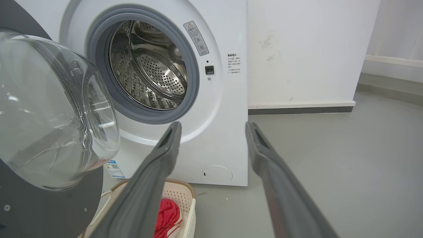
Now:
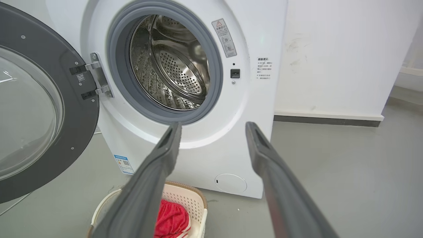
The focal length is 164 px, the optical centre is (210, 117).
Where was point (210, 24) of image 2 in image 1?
[182, 26]
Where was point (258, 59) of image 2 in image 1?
[228, 55]
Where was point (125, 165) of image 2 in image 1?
[114, 169]
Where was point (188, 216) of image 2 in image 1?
[179, 209]
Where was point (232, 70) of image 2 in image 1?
[206, 67]
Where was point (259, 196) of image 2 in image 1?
[245, 184]
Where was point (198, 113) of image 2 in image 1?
[179, 110]
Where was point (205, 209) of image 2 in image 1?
[193, 199]
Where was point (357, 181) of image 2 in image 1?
[334, 162]
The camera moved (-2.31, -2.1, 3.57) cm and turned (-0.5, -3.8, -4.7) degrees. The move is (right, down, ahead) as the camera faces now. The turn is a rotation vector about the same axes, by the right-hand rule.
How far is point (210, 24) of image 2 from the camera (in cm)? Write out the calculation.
Same point in image 1: (182, 26)
Lens distortion: small
With the camera's turn undone = (182, 26) rotated by (0.5, 3.8, 4.7) degrees = (201, 23)
Parallax in x = 201 − 210 = -9 px, too small to triangulate
Depth by eye ≈ 36.1 cm
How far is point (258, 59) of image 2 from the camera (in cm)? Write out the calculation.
Same point in image 1: (228, 55)
Lens distortion: small
With the camera's turn undone = (228, 55) rotated by (0.5, 3.8, 4.7) degrees = (244, 55)
Parallax in x = 244 − 258 = -14 px
Pixels from centre = 244 − 210 = 34 px
Depth = (focal length × move right − pixels from centre × move ahead) ÷ parallax = (164 × (-2.31) − 34 × 3.57) ÷ (-14) = (-378.84 − 121.38) ÷ (-14) = -500.22 ÷ (-14) = 35.7 cm
